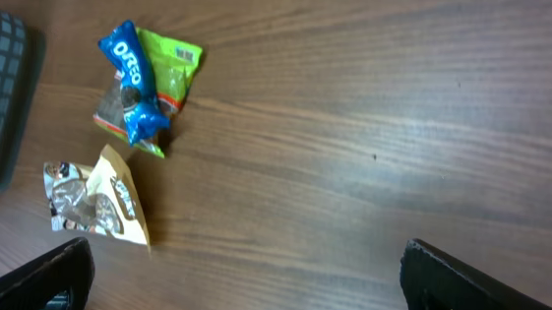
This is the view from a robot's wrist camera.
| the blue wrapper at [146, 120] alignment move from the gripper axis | Left 12.4 cm, then down 7.2 cm |
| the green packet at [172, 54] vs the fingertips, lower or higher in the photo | Higher |
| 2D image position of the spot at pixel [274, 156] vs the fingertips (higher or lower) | Higher |
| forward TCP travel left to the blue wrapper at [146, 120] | 29.4 cm |
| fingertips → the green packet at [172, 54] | 40.3 cm |
